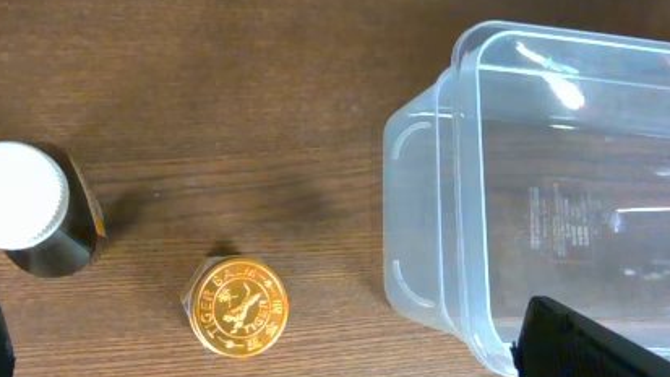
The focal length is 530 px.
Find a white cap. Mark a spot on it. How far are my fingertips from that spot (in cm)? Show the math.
Where the fingertips would meet: at (263, 329), depth ~ 9.5 cm
White cap: at (10, 189), depth ~ 14.7 cm
Forward = object depth - fingertip depth = 14.7 - 9.5 = 5.2 cm
Right of the fingertips ~ -7.1 cm
Down from the fingertips ~ -2.1 cm
Total distance = sqrt(forward**2 + right**2 + down**2) = sqrt(5.2**2 + (-7.1)**2 + (-2.1)**2) = 9.0 cm
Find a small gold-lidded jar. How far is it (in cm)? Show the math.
Position in the image: (232, 298)
Edges: (185, 307), (287, 307)
Apparent size = 287 - 185 = 102 px
Real size ~ 4.1 cm
Distance from the camera = focal length * real size / apparent size = 530 * 4.1 / 102 = 21.3 cm
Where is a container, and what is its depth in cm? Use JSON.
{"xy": [576, 192], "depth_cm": 31.3}
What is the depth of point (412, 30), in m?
0.315
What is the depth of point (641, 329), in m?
0.304
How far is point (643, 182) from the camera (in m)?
0.325
